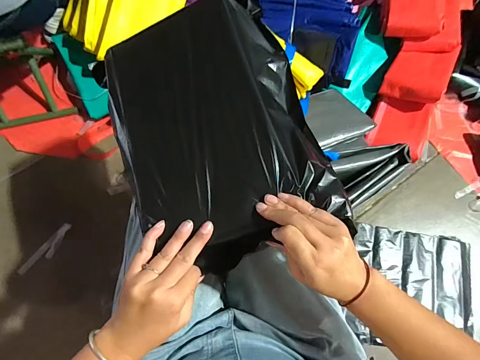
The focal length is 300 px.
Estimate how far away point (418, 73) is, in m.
0.89
